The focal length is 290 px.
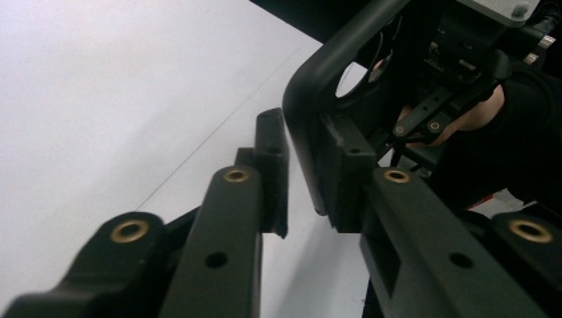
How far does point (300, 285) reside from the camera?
236 millimetres

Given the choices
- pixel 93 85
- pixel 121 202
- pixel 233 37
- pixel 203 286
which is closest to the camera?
pixel 203 286

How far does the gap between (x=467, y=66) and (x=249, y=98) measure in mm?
235

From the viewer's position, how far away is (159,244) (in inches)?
2.36

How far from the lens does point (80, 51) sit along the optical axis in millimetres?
306

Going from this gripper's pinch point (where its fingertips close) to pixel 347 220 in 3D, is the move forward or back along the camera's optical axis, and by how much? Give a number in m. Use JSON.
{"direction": "back", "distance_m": 0.019}

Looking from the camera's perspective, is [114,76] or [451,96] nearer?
[451,96]

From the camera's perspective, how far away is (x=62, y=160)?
228 mm

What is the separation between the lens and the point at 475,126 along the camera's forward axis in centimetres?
24.5

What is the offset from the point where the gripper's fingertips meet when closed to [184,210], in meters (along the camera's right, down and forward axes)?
(-0.085, 0.047, 0.132)

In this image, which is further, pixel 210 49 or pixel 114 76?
pixel 210 49

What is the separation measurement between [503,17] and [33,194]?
12.64 inches

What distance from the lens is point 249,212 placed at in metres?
0.066

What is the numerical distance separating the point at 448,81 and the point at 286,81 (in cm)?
24.8

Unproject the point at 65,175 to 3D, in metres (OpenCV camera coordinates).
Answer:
(-0.168, 0.013, 0.222)

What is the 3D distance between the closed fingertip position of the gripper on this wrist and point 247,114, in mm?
242

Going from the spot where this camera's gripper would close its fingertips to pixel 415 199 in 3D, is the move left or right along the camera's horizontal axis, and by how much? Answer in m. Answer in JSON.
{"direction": "right", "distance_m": 0.027}

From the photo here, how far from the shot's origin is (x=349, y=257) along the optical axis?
0.888ft

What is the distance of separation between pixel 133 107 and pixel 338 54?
0.251 m

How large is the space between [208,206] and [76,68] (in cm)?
31.1

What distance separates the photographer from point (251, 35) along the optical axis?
0.457m

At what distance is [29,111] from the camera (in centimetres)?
24.3

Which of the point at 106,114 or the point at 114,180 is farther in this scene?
the point at 106,114

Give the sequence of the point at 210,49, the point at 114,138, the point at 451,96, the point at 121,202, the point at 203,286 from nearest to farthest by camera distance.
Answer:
1. the point at 203,286
2. the point at 451,96
3. the point at 121,202
4. the point at 114,138
5. the point at 210,49

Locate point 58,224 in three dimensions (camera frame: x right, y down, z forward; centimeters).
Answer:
(-15.6, 4.6, 20.0)

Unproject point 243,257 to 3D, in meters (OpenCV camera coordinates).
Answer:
(-0.007, 0.019, 0.054)

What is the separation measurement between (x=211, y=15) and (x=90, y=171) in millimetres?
325
